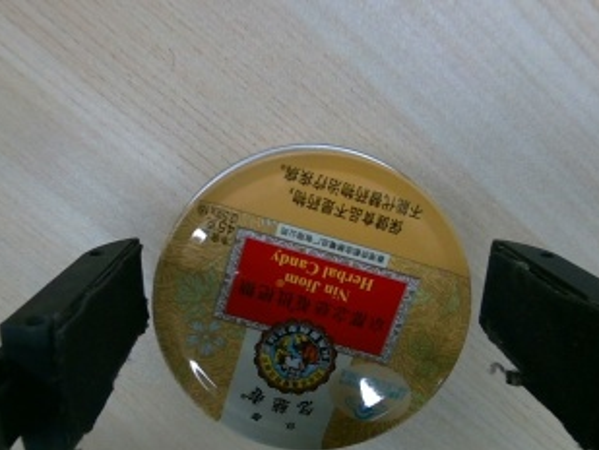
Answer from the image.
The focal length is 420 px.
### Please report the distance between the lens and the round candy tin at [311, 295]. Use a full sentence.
The round candy tin at [311, 295] appears at a camera distance of 9.1 cm.

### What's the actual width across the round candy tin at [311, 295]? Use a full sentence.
Width-wise, the round candy tin at [311, 295] comes in at 6.8 cm.

